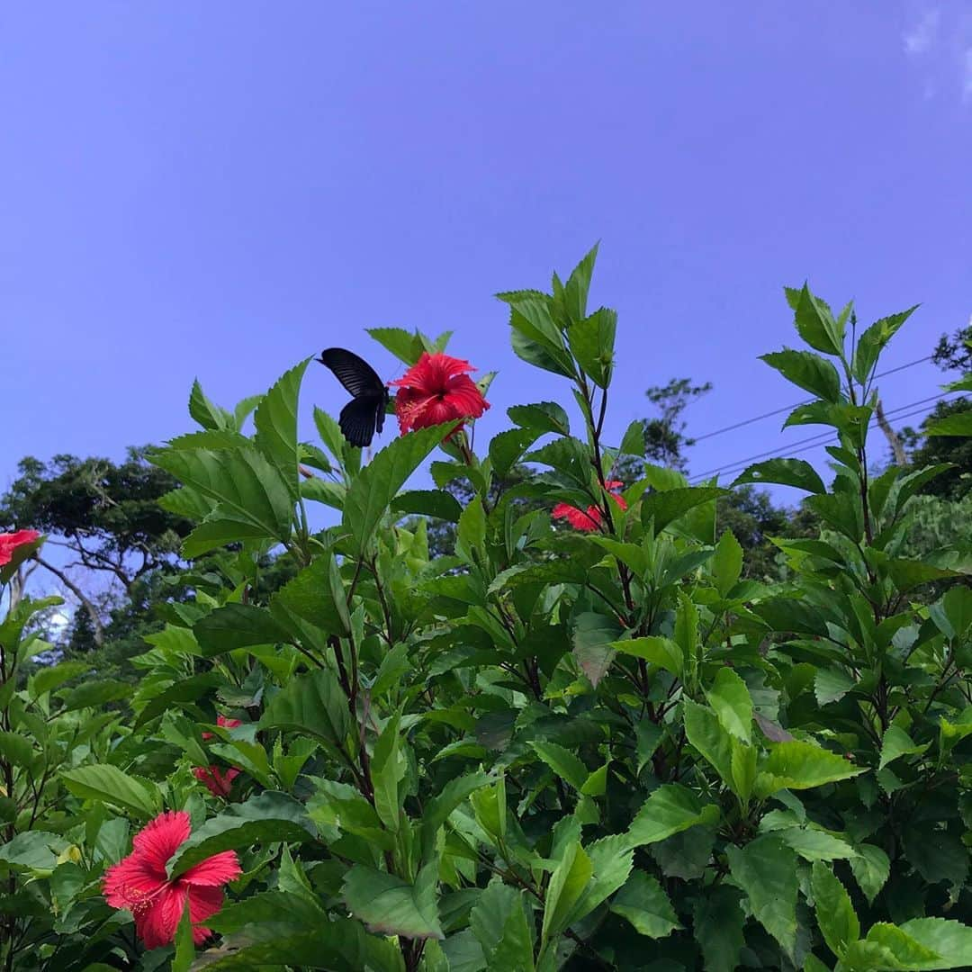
Question: which is nearer, the red flower petal at (162, 838) or the green leaf at (245, 829)
Answer in a sentence.
Answer: Of the red flower petal at (162, 838) and the green leaf at (245, 829), the one in front from the camera's view is the green leaf.

Question: How far into the scene is the black butterfly at (363, 393), counting from the camera? Round it. Answer in a sentence.
Answer: The depth of the black butterfly at (363, 393) is 94 cm.

Question: What's the additional depth of the surface at (853, 571) compared with the surface at (706, 735)? Round it. Answer in a sentence.
Answer: The camera's distance to the surface at (853, 571) is greater than its distance to the surface at (706, 735) by 21 cm.

Question: Which of the butterfly wing at (353, 373) and the red hibiscus flower at (163, 889) is at the greater distance from the camera? Answer in a sentence.
Answer: Measured from the camera, the farther of the butterfly wing at (353, 373) and the red hibiscus flower at (163, 889) is the butterfly wing.

Question: What's the depth to the surface at (280, 440)? Round it. Answer in a sentence.
Answer: The surface at (280, 440) is at a depth of 73 cm.

